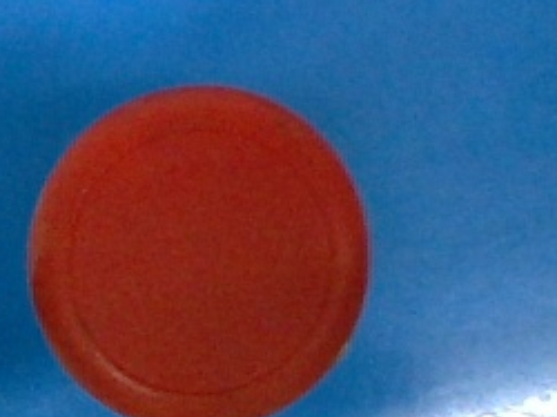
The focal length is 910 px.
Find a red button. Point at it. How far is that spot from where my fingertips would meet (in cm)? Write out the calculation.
Where the fingertips would meet: at (354, 297), depth ~ 10.0 cm
Red button: at (201, 257), depth ~ 9.7 cm
Forward = object depth - fingertip depth = 9.7 - 10.0 = -0.3 cm
Right of the fingertips ~ -1.7 cm
Down from the fingertips ~ -0.5 cm
Straight-line distance = sqrt(forward**2 + right**2 + down**2) = sqrt((-0.3)**2 + (-1.7)**2 + (-0.5)**2) = 1.8 cm
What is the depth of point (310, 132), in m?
0.102
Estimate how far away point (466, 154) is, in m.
0.179
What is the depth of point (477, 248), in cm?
17.6
